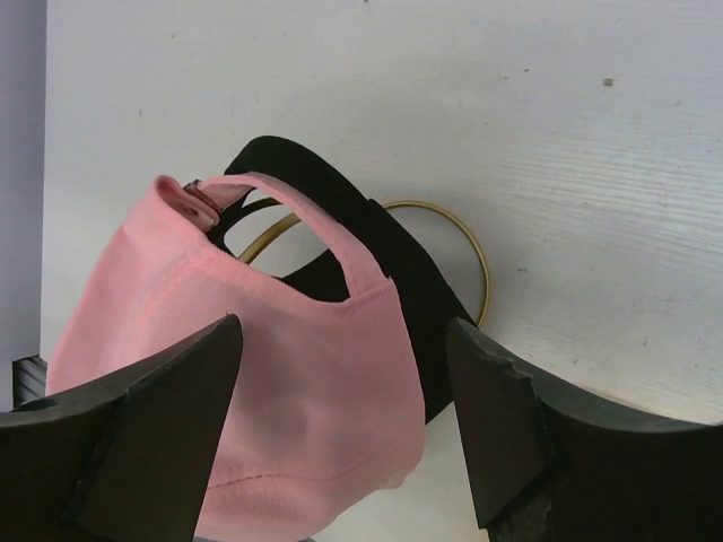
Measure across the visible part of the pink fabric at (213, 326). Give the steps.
Physical size ≈ 16.8 cm
Opposite edges: (115, 233), (383, 487)
Apparent size = sqrt((383 - 115)^2 + (487 - 233)^2) = 369 px
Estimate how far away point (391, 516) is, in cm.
42.6
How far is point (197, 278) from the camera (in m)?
0.162
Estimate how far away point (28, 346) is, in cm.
76.0
